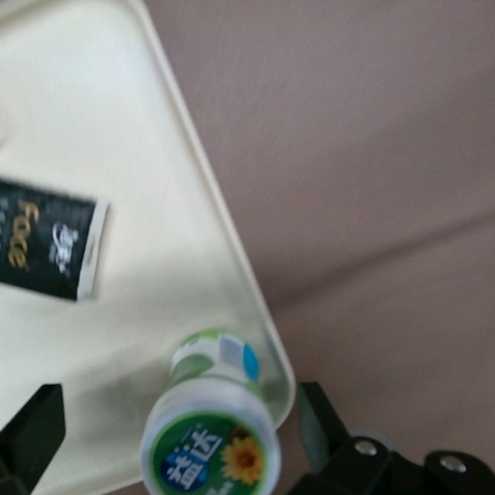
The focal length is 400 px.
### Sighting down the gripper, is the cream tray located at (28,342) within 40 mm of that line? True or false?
false

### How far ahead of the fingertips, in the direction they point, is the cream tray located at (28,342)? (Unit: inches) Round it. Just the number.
3

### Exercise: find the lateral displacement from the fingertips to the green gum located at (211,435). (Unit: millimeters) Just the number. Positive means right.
+10

